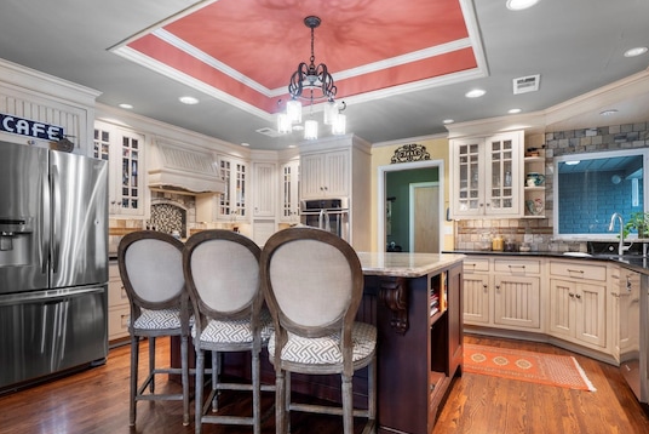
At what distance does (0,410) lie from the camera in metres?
2.32

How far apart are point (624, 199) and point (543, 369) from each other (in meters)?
2.16

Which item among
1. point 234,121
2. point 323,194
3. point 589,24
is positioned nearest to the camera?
point 589,24

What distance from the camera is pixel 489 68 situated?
290 cm

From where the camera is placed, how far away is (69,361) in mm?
2856

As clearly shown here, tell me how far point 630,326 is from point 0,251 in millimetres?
4430

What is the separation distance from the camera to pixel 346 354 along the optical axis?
1.54 metres

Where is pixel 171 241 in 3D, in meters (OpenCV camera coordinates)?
(-0.87, 0.14, 2.03)

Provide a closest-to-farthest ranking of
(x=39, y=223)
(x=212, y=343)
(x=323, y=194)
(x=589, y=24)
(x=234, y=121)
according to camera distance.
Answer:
(x=212, y=343)
(x=589, y=24)
(x=39, y=223)
(x=234, y=121)
(x=323, y=194)

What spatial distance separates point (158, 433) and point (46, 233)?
1821mm

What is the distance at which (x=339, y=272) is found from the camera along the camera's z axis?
151 cm

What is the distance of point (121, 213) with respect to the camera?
3.91m

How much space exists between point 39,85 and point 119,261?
6.88 feet

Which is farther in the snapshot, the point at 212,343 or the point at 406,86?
the point at 406,86

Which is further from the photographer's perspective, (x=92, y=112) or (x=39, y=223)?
(x=92, y=112)

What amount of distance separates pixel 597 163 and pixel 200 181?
4663 millimetres

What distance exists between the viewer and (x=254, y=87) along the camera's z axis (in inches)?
151

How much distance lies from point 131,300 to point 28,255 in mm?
1255

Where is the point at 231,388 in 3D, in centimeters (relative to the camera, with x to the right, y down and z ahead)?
(-54, 100, 206)

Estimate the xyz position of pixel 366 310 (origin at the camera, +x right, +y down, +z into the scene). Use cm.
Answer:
(25, 56, 210)

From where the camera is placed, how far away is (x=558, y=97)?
139 inches

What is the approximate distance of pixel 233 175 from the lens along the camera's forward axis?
541cm
